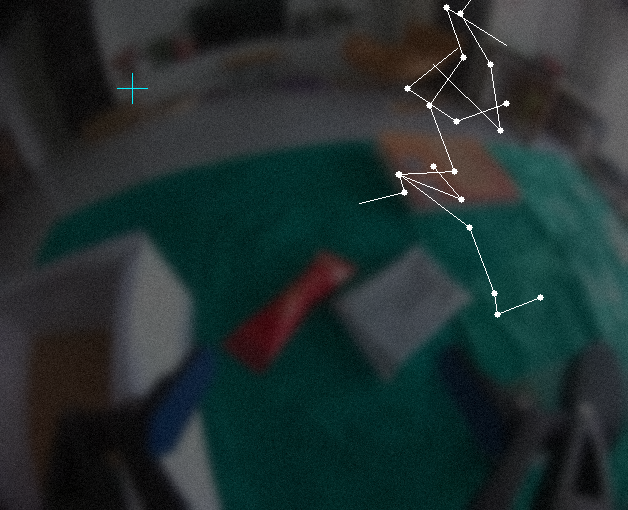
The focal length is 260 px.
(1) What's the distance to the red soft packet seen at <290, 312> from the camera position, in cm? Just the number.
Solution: 20.9
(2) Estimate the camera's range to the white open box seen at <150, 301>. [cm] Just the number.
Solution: 15.9
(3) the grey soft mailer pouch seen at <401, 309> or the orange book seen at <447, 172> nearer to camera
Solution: grey soft mailer pouch
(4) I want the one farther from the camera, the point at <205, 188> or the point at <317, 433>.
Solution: point at <205, 188>
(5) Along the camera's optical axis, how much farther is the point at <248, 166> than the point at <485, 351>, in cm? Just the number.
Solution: 16.5
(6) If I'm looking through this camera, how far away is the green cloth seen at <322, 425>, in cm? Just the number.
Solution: 17.9
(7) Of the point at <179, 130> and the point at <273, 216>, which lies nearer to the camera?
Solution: point at <273, 216>
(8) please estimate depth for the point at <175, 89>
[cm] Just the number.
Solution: 189.2
